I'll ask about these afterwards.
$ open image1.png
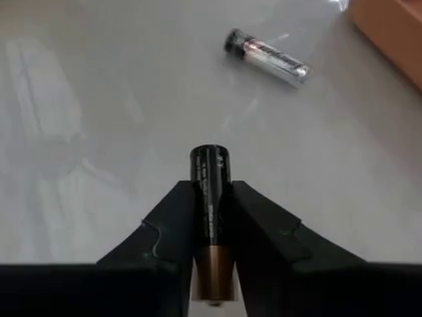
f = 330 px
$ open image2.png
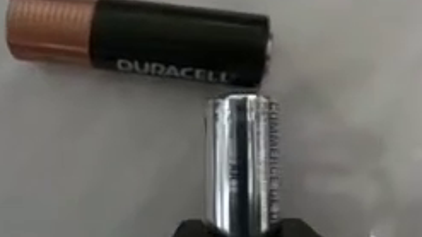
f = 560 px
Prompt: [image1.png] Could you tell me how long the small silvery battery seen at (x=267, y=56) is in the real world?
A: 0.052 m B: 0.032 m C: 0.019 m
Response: A: 0.052 m

